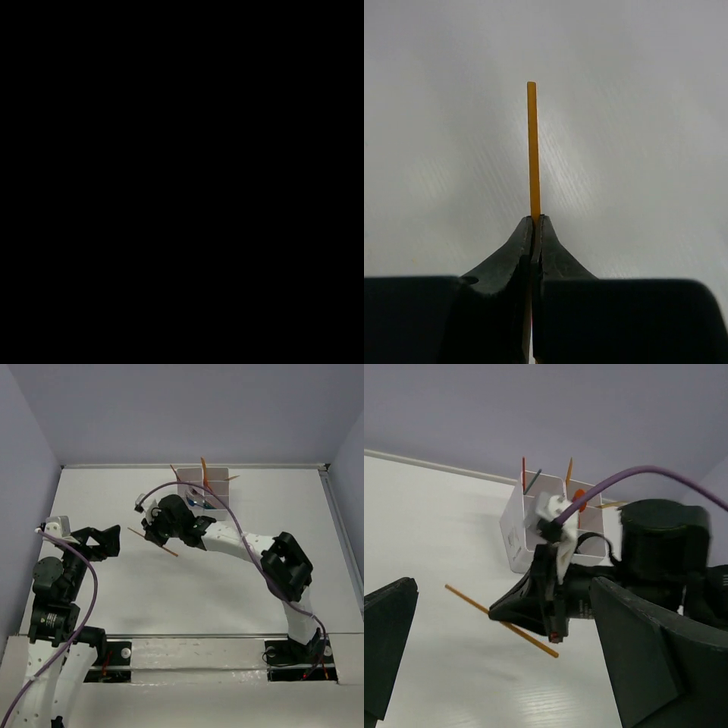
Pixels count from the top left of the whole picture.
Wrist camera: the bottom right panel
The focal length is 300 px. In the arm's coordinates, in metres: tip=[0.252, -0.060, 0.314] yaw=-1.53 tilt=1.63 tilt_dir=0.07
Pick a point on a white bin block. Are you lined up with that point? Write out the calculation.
White bin block: pixel (516, 532)
Where the gripper would land if lowered straight down: (415, 723)
Gap right in the image ≈ 0.107 m
Gap up in the image ≈ 0.310 m
Image right, in the arm's axes = (cos(yaw), sin(yaw)) = (cos(-1.53), sin(-1.53)) = (0.041, -0.999)
Image up, in the arm's axes = (-sin(yaw), cos(yaw)) = (0.999, 0.041)
Move = gap right × image right + gap up × image up = 0.107 × (0.041, -0.999) + 0.310 × (0.999, 0.041) = (0.314, -0.094) m
Goal = tip + move = (0.252, -0.060) + (0.314, -0.094) = (0.566, -0.154) m
Length of the move = √(0.314² + (-0.094)²) = 0.328 m
Lined up (within 0.02 m)? 0.328 ≥ 0.02, so no
